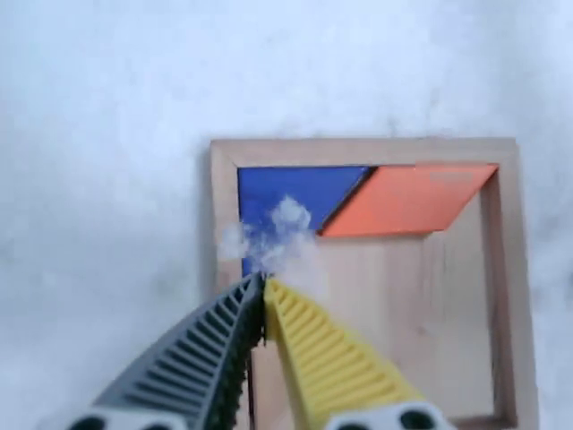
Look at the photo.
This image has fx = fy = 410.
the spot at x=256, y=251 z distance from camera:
13.9 centimetres
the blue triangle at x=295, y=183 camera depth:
14.0 centimetres
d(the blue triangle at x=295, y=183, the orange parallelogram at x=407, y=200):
4.1 centimetres
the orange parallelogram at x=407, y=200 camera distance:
14.5 centimetres
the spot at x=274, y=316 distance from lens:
11.3 centimetres
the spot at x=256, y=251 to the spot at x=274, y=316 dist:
3.1 centimetres
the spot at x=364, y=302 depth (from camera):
14.8 centimetres
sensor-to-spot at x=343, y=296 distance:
14.6 centimetres
